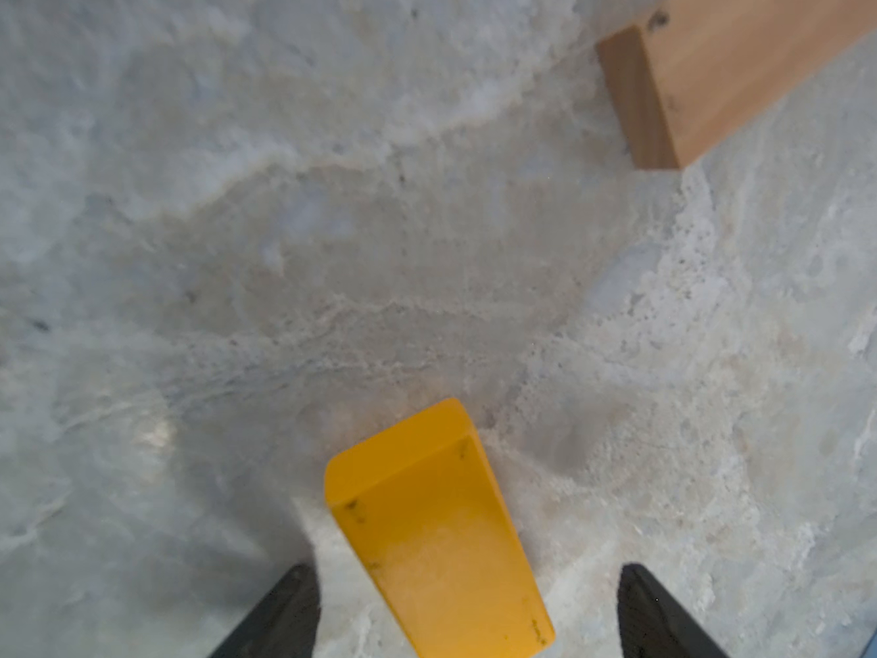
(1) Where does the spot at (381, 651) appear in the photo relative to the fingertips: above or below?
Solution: below
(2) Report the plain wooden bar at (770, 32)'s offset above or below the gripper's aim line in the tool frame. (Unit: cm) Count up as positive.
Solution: 9.7
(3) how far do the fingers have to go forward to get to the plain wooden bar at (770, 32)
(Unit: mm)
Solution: 27
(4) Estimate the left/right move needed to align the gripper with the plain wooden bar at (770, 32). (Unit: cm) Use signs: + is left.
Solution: -5.2
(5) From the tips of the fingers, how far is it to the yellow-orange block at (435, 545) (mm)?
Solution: 18
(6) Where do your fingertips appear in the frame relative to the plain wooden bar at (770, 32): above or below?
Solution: below
